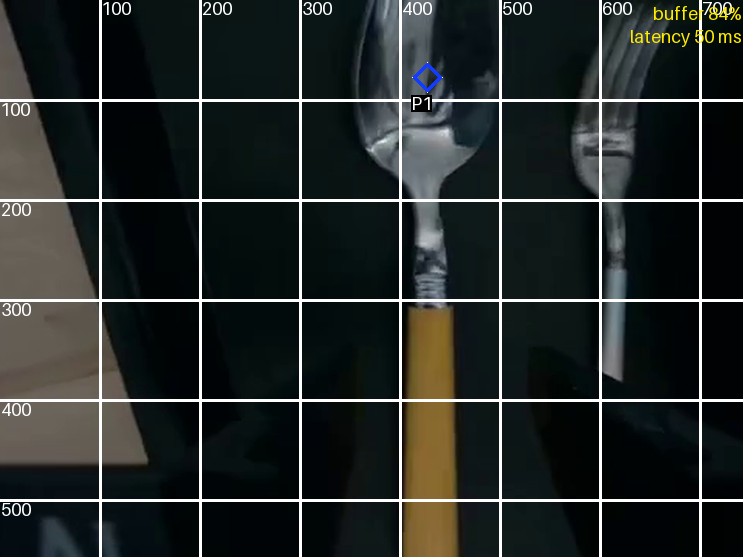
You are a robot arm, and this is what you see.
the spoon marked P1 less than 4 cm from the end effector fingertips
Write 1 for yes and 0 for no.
0

